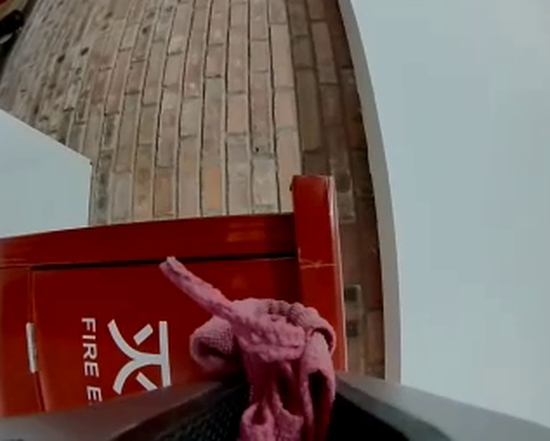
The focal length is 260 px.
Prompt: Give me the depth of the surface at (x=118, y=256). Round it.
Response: 6in.

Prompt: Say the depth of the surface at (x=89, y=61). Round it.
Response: 28in.

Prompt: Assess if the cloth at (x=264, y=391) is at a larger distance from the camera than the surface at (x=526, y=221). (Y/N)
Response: N.

